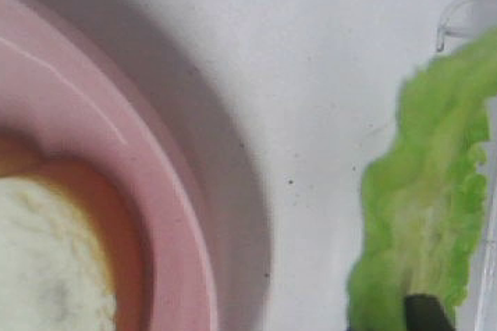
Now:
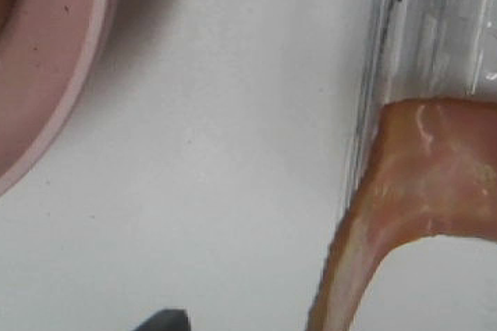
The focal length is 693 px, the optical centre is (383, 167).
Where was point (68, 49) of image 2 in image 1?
out of view
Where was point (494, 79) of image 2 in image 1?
out of view
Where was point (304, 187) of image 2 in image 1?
out of view
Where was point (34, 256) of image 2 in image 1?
out of view
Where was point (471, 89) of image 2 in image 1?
out of view
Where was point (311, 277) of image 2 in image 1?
out of view
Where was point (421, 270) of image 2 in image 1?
out of view
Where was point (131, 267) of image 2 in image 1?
out of view
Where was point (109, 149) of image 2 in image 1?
out of view
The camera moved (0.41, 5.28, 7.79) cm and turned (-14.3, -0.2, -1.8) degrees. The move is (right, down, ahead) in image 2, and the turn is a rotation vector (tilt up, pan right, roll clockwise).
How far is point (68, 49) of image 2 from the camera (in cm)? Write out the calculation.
In image 1: out of view, so can't triangulate
Depth by eye: about 17.4 cm
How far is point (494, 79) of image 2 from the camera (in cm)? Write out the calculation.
In image 1: out of view, so can't triangulate
Depth by eye: about 18.8 cm
